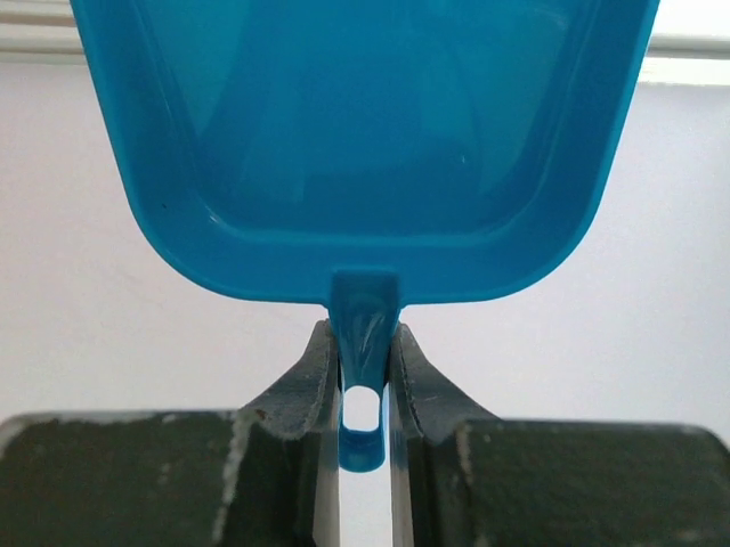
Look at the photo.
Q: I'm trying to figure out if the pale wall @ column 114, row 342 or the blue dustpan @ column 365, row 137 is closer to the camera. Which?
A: The blue dustpan
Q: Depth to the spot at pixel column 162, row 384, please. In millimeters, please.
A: About 310 mm
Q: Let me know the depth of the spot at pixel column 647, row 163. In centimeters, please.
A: About 35.2 cm
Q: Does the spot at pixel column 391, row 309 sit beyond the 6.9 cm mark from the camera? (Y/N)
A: Y
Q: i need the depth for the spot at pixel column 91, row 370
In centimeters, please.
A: About 30.1 cm
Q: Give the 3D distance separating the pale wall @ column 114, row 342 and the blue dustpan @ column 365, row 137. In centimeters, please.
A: About 27.1 cm
